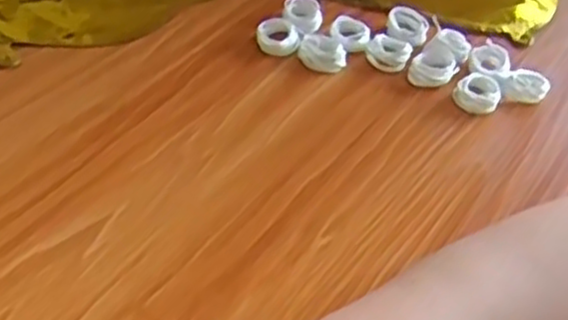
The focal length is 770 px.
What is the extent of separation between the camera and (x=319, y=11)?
1.821ft

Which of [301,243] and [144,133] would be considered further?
[144,133]

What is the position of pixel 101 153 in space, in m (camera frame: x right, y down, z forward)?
(-0.107, -0.004, 0.455)

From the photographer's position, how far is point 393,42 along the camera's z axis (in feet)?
1.749

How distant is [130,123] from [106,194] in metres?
0.058

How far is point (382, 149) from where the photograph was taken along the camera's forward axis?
1.528 ft

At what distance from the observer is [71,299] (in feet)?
1.248

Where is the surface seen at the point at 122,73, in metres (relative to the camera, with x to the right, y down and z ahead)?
(-0.105, -0.056, 0.501)

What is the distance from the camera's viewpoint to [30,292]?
0.382 metres

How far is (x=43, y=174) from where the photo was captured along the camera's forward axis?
0.441 meters

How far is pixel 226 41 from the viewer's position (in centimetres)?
53.4

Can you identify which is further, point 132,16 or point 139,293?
point 132,16

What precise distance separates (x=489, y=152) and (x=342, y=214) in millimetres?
112

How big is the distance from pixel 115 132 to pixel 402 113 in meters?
0.179

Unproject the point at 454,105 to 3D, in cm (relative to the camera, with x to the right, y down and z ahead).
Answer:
(11.0, -3.5, 49.9)

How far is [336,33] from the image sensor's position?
0.536 metres

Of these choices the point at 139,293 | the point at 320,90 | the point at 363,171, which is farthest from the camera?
the point at 320,90

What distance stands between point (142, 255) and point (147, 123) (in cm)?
10.3

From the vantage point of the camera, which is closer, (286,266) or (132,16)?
(286,266)

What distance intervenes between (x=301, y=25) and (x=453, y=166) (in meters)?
0.154

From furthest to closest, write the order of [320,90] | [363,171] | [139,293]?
1. [320,90]
2. [363,171]
3. [139,293]

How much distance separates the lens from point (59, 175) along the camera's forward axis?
0.440 meters

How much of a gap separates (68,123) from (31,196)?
61 mm
